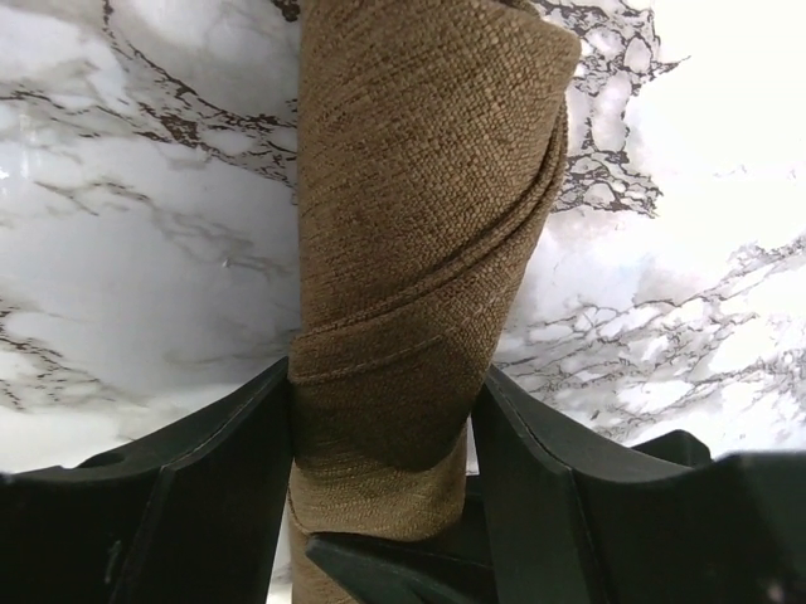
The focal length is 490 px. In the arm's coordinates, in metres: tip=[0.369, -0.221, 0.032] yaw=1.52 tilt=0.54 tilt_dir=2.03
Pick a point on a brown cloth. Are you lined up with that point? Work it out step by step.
Brown cloth: pixel (435, 132)
Going straight down, the gripper lands at: (385, 370)
Offset right in the picture ≈ 0.003 m
Offset up in the picture ≈ 0.075 m
Picture right, in the arm's axes = (cos(yaw), sin(yaw)) = (cos(1.52), sin(1.52)) = (0.051, 0.999)
Picture up, in the arm's axes = (-sin(yaw), cos(yaw)) = (-0.999, 0.051)
Move = offset right · picture right + offset up · picture up = 0.003 · (0.051, 0.999) + 0.075 · (-0.999, 0.051) = (-0.075, 0.007) m
Goal = tip + move = (0.369, -0.221) + (-0.075, 0.007) = (0.294, -0.214) m
Distance to move = √((-0.075)² + 0.007²) = 0.075 m
Lined up (within 0.02 m)? 0.075 ≥ 0.02, so no
